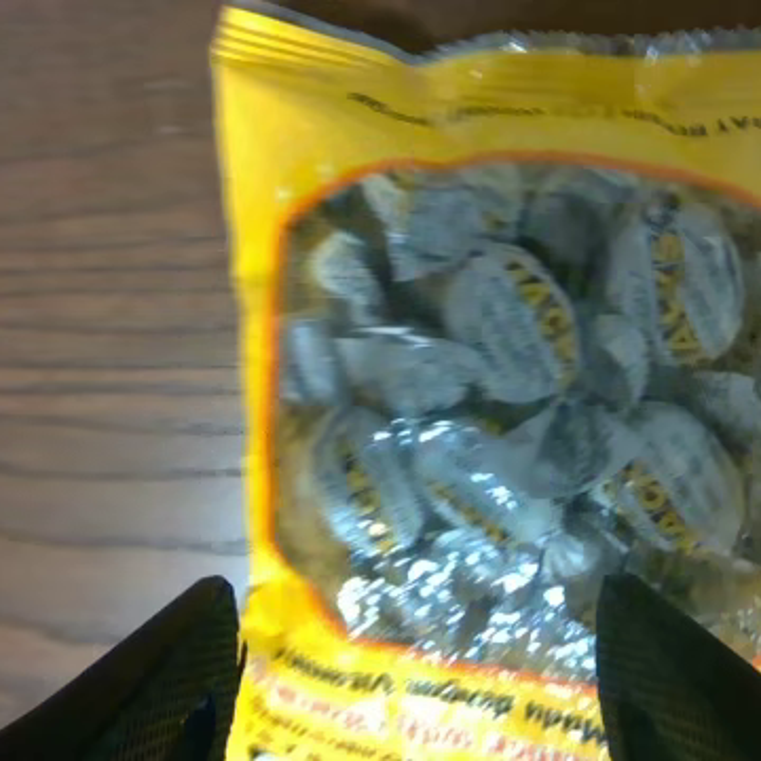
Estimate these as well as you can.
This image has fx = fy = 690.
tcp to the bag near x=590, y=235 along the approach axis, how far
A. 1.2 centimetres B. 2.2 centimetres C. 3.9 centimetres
B
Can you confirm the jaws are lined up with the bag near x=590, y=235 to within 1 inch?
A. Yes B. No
B
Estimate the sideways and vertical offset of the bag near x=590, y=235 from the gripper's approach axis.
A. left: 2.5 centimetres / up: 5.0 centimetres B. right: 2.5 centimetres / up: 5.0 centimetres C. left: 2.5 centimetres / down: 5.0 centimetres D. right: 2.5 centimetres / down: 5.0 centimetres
B
